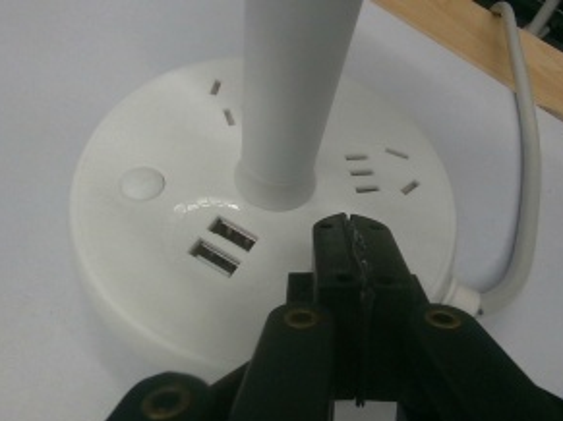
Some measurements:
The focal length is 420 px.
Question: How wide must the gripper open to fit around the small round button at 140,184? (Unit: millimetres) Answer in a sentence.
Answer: Measured across, the small round button at 140,184 comes to 12 millimetres.

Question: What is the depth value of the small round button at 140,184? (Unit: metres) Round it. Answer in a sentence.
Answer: The distance from the camera to the small round button at 140,184 is 0.12 metres.

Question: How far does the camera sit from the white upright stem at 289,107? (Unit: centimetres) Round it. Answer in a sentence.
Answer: The white upright stem at 289,107 appears at a camera distance of 9 centimetres.

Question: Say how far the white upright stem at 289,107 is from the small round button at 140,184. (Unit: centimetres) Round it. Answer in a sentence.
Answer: The segment joining the white upright stem at 289,107 and the small round button at 140,184 has a length of 5 centimetres.

